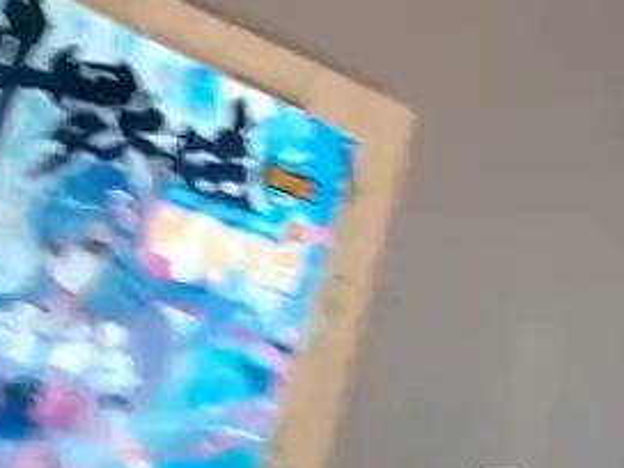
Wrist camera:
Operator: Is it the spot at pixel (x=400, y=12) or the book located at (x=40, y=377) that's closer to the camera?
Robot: the book located at (x=40, y=377)
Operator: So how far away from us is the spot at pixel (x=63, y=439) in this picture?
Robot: approx. 24.2 centimetres
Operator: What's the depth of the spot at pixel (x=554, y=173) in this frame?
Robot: approx. 48.3 centimetres
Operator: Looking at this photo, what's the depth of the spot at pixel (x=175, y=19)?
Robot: approx. 26.4 centimetres
